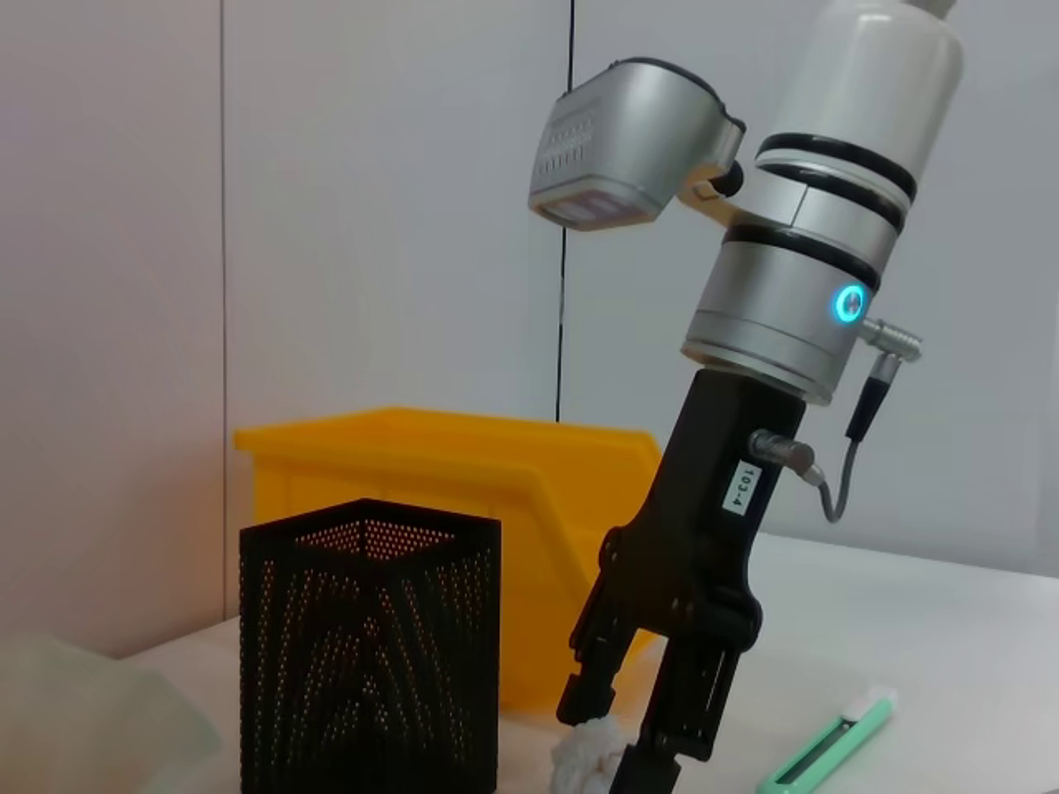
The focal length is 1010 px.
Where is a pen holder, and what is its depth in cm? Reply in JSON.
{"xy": [369, 624], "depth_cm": 34.0}
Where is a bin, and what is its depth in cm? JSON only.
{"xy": [604, 472], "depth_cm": 57.0}
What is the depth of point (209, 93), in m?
0.565
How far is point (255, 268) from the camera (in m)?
0.604
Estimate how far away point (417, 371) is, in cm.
75.1
